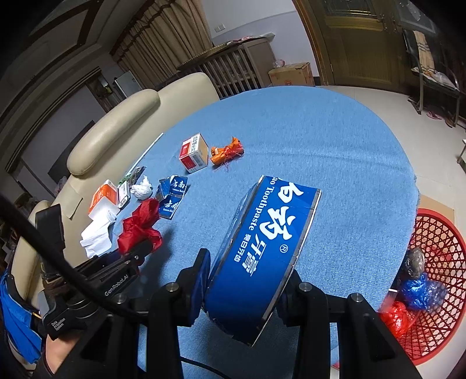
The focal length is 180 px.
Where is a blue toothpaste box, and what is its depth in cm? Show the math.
Pixel: (268, 248)
Edges: (223, 240), (292, 271)
Apparent size = sqrt((292 - 223)^2 + (271 - 240)^2) = 76 px
Real size: about 3.7 cm
Distance from the camera = focal length * real size / apparent size = 180 * 3.7 / 76 = 8.8 cm
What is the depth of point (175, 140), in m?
0.581
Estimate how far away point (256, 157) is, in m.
0.324
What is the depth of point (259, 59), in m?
1.566
